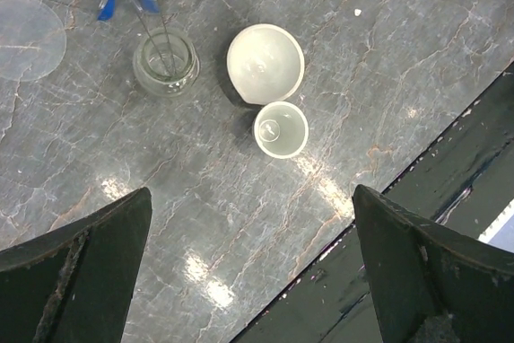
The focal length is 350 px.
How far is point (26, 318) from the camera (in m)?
0.07
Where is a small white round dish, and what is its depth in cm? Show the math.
Location: (265, 61)
Opposite edges: (228, 72), (302, 54)
Span in pixels = √((302 - 228)² + (72 - 54)²) = 76 px
True span ≈ 6.5 cm
Distance = focal length · true span / span in pixels = 350 · 6.5 / 76 = 29.9 cm
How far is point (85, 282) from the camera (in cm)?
9.3
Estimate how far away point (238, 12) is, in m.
0.30
